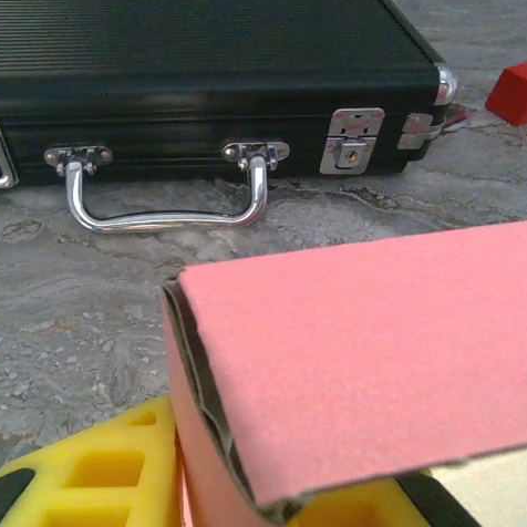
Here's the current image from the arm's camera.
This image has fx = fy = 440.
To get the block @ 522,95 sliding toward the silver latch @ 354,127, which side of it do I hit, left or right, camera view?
Right.

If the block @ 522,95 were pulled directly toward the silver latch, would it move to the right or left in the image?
Left.

